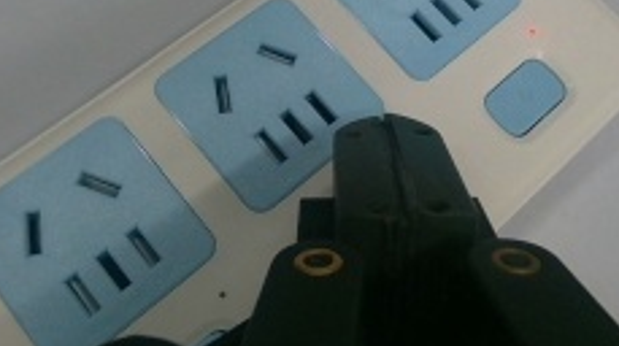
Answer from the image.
Quick check: how far is the button at 525,98 from the strip at 93,212? I need it in cm. Just the number.
Answer:
8.8
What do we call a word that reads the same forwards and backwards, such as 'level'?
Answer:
It is called a palindrome.
How wide does the hand have to open to take the button at 525,98? I need it in cm. Just the number.
Answer:
1.1
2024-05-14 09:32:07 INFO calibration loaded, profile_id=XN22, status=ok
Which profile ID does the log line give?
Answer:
The profile ID is XN22.
I want to know how far the button at 525,98 is from the camera. I need it in cm. Just the number.
Answer:
12.2
the depth at the strip at 93,212? I need it in cm. Just the number.
Answer:
10.5
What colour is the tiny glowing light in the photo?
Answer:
The tiny glowing light is red.
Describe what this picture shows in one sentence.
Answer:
A dark gripper is held over a pale power strip that has several sockets and a switch.
